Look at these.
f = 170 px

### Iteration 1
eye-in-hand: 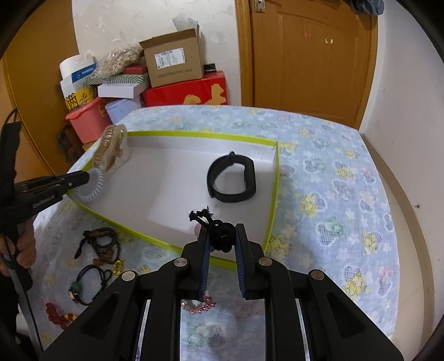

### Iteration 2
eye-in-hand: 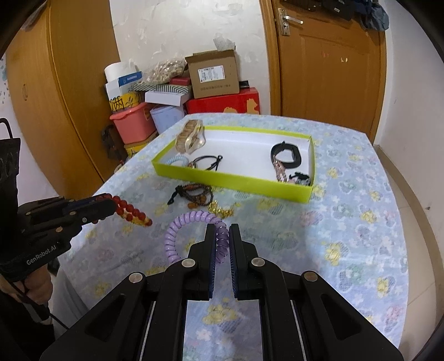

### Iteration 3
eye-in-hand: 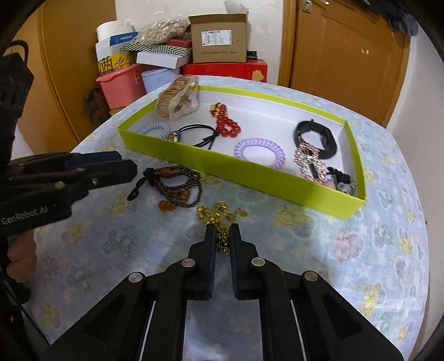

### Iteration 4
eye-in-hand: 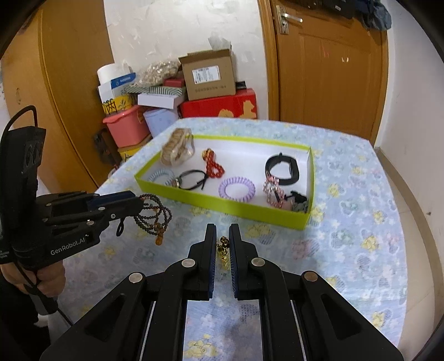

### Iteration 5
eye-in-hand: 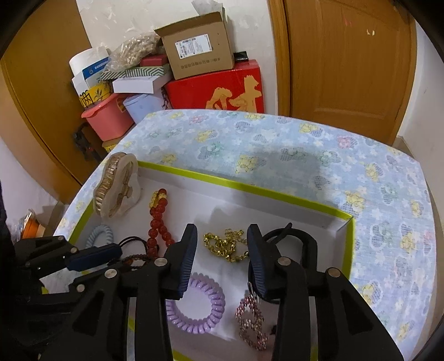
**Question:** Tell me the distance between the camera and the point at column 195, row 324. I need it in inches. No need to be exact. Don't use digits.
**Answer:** four inches

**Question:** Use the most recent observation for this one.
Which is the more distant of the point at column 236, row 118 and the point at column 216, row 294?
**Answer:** the point at column 236, row 118

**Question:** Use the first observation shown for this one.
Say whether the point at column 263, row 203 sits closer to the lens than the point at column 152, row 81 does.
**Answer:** yes

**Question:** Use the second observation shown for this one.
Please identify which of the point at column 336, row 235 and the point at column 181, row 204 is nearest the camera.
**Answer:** the point at column 336, row 235

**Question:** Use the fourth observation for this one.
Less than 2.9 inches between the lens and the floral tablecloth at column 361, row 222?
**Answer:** no

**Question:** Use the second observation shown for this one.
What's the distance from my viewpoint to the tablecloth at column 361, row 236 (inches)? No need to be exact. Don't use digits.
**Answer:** six inches

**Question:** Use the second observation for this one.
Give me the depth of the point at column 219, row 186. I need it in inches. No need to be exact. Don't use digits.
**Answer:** eleven inches

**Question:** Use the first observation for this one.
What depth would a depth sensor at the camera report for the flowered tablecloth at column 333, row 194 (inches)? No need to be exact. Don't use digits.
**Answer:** seven inches

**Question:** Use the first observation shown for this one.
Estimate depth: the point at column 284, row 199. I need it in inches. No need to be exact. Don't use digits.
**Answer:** seven inches

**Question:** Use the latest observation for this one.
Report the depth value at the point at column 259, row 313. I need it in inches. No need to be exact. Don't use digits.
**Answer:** four inches

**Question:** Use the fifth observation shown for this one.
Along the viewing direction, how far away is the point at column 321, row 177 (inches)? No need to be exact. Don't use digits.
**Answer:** seven inches

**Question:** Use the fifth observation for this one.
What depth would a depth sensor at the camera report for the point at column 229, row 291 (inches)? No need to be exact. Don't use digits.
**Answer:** five inches

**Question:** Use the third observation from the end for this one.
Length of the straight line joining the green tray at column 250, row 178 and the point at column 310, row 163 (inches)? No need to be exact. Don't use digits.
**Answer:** three inches

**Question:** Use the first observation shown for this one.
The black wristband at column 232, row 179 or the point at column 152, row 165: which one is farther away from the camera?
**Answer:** the point at column 152, row 165

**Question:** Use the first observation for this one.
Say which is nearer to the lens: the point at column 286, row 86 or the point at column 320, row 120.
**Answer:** the point at column 320, row 120

